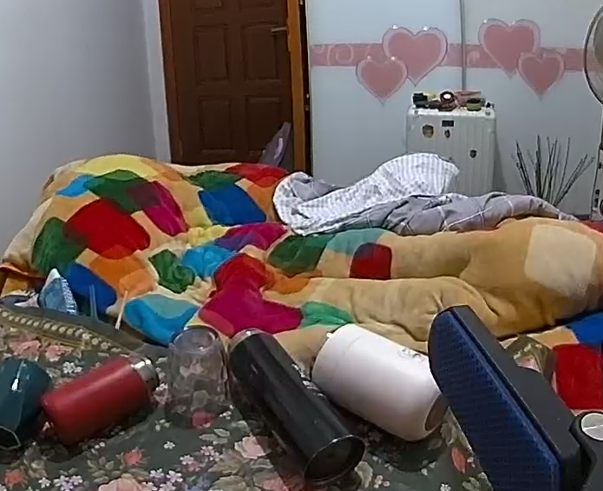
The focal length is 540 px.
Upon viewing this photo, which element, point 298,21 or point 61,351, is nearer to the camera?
point 61,351

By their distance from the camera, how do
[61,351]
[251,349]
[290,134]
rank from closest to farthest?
[251,349] → [61,351] → [290,134]

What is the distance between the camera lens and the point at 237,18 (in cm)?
280.0

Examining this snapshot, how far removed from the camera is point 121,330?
0.855 m

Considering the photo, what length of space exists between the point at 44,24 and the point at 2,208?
819 millimetres

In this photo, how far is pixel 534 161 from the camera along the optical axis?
2206mm

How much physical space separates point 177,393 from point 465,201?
0.711 metres

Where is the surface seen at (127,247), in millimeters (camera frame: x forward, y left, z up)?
(1013, 337, -7)

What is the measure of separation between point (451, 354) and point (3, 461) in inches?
20.58

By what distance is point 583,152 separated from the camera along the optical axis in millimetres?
2150

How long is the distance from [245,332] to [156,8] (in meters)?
2.803

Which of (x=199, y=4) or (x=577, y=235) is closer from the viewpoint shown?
(x=577, y=235)

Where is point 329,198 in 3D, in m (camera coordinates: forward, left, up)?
(1.307, -0.068, 0.112)

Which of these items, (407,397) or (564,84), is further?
(564,84)

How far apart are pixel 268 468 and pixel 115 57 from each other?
259.9 cm

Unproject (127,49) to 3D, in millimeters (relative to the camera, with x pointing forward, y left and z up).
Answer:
(2703, 941, 1070)

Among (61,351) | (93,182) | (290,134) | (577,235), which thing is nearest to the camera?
(61,351)

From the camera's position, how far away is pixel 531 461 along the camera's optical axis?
8.3 centimetres

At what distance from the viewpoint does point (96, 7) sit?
7.713ft

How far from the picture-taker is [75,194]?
1.100 metres

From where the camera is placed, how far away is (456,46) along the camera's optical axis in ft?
6.999

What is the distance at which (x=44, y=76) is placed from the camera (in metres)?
1.993

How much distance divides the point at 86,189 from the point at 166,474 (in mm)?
802
